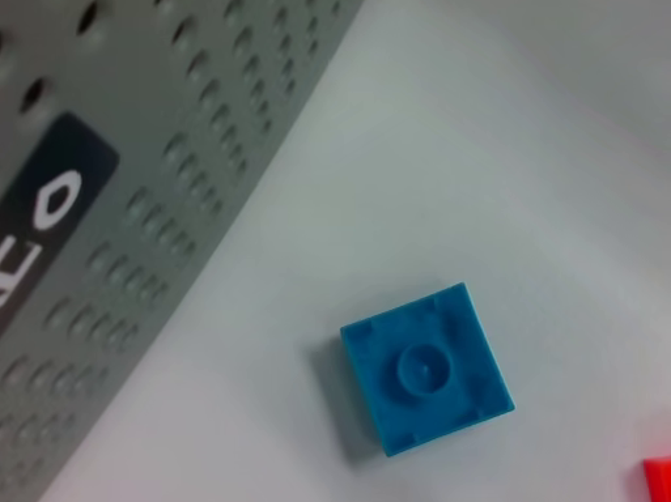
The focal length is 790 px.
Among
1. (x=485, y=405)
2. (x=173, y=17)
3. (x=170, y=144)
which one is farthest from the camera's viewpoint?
(x=485, y=405)

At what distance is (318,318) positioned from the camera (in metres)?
0.198

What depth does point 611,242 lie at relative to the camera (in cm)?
20.3

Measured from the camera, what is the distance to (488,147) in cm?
20.7

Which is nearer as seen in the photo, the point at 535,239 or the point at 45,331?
the point at 45,331

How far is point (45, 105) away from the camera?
8.5cm

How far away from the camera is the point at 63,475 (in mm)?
191

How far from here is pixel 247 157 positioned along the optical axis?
0.165 metres

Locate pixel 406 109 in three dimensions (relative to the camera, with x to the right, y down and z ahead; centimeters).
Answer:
(1.8, -3.7, 20.8)

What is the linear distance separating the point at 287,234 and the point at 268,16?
0.253ft

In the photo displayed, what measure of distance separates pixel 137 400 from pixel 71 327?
0.069 meters

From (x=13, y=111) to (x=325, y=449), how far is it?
132mm

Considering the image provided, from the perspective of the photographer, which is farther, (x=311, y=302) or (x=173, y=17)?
(x=311, y=302)

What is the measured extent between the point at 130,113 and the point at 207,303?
0.100 metres

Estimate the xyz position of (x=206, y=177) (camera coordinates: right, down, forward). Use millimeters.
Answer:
(-24, -14, 146)

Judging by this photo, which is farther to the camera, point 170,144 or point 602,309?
point 602,309

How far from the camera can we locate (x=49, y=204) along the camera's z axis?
0.319ft

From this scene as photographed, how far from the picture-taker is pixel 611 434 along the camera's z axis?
19.5cm

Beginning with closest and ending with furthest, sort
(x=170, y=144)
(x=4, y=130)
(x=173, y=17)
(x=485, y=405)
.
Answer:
(x=4, y=130) → (x=173, y=17) → (x=170, y=144) → (x=485, y=405)

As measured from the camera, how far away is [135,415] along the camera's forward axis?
19.4 cm

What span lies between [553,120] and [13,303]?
0.150 m

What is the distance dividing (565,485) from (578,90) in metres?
0.100

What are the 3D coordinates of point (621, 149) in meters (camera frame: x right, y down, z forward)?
(0.073, -0.026, 0.207)
